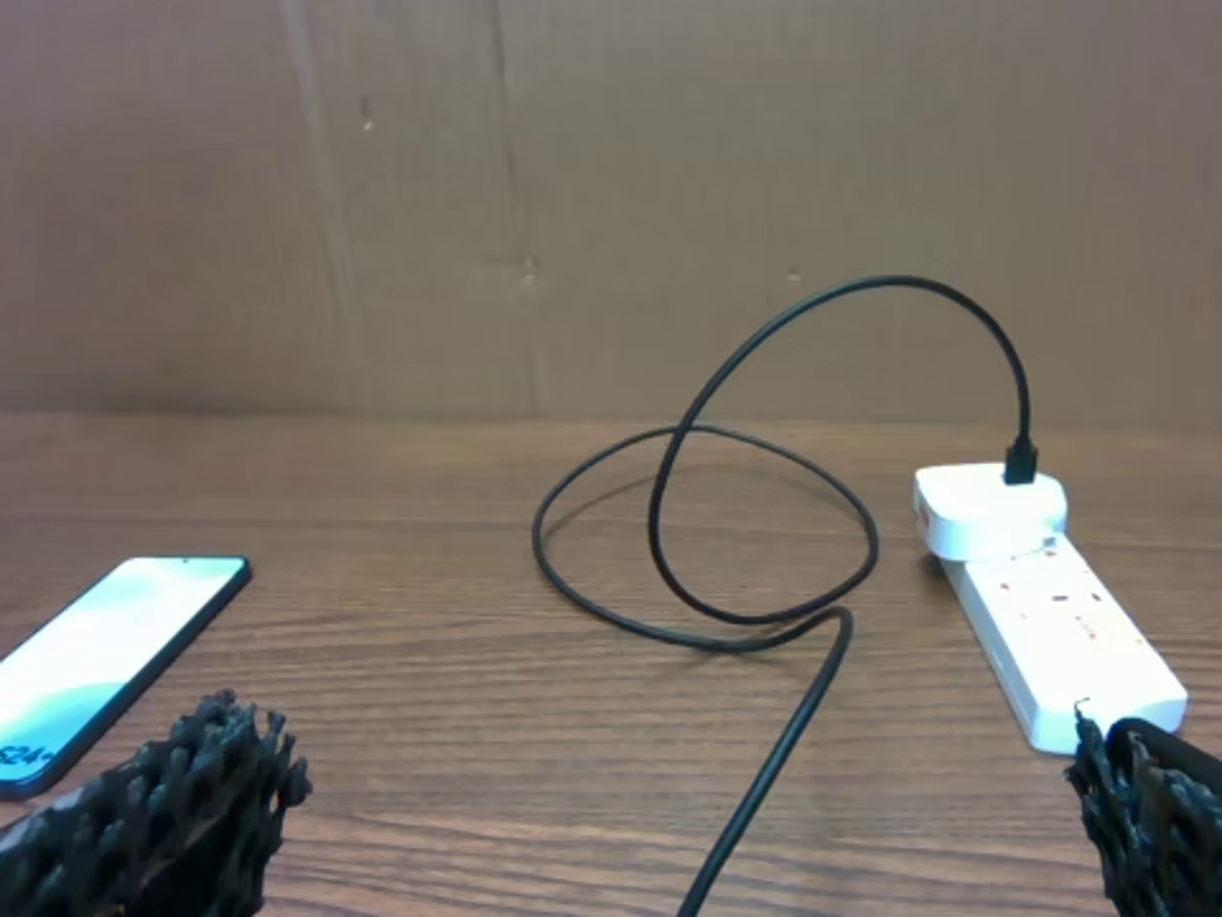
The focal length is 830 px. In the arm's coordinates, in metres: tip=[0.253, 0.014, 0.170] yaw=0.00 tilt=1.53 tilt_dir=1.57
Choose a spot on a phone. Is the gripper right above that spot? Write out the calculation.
Phone: pixel (19, 727)
Spot straight below the gripper: below the picture
Offset right in the picture: about -0.289 m
Offset up in the picture: about 0.185 m
Picture right, in the arm's axes = (cos(yaw), sin(yaw)) = (cos(0.00), sin(0.00)) = (1.000, 0.000)
Picture up, in the arm's axes = (-sin(yaw), cos(yaw)) = (0.000, 1.000)
Move = offset right * picture right + offset up * picture up = -0.289 * (1.000, 0.000) + 0.185 * (0.000, 1.000) = (-0.289, 0.185) m
Goal = tip + move = (0.253, 0.014) + (-0.289, 0.185) = (-0.036, 0.199) m
Distance to move = sqrt((-0.289)^2 + 0.185^2) = 0.343 m
Lined up (within 0.02 m)? 0.343 >= 0.02, so no
